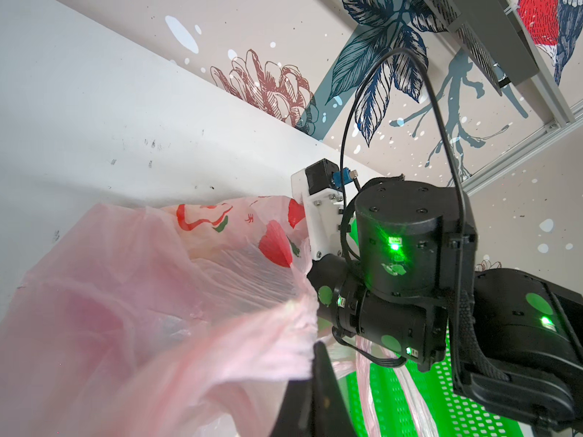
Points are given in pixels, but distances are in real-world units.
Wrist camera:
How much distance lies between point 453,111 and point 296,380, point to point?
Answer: 782 mm.
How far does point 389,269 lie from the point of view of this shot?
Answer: 146 mm.
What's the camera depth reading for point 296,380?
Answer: 74 mm.
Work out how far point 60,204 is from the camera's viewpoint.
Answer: 275 mm.
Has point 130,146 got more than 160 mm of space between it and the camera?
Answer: Yes.
